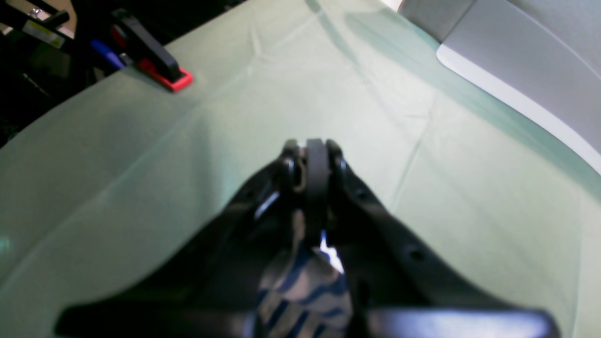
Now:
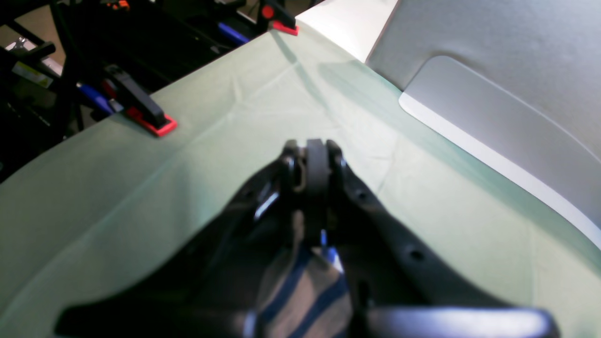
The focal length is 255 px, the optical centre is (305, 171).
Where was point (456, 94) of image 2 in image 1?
[504, 43]
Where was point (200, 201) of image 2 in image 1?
[222, 159]
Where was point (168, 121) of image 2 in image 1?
[183, 74]
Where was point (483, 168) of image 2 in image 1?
[532, 129]
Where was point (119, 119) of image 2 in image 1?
[131, 72]
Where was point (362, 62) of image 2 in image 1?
[395, 10]
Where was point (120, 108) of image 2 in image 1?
[131, 61]
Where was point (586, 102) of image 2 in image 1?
out of view
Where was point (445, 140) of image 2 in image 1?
[488, 97]
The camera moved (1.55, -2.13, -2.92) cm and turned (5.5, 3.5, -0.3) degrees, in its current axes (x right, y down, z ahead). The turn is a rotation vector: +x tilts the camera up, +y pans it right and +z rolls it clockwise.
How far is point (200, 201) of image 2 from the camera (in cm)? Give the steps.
Match in image 1: (222, 159)
Lens distortion: small
With the camera's turn undone = (222, 159) rotated by (-5.5, -3.5, 0.3) degrees = (204, 183)
Parallax in y = 183 - 201 = -18 px
Pixels from centre = 183 - 171 = 12 px
Depth = (focal length * move down - pixels from centre * move ahead) / parallax = (255 * (-2.13) - 12 * (-2.92)) / (-18) = (-543.15 - (-35.04)) / (-18) = -508.11 / (-18) = 28.2 cm
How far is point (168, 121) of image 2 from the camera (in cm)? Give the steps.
Match in image 1: (183, 74)
Lens distortion: small
With the camera's turn undone = (183, 74) rotated by (-5.5, -3.5, 0.3) degrees = (168, 98)
Parallax in y = 98 - 121 = -23 px
Pixels from centre = 98 - 171 = -73 px
Depth = (focal length * move down - pixels from centre * move ahead) / parallax = (255 * (-2.13) - (-73) * (-2.92)) / (-23) = (-543.15 - 213.16) / (-23) = -756.31 / (-23) = 32.9 cm
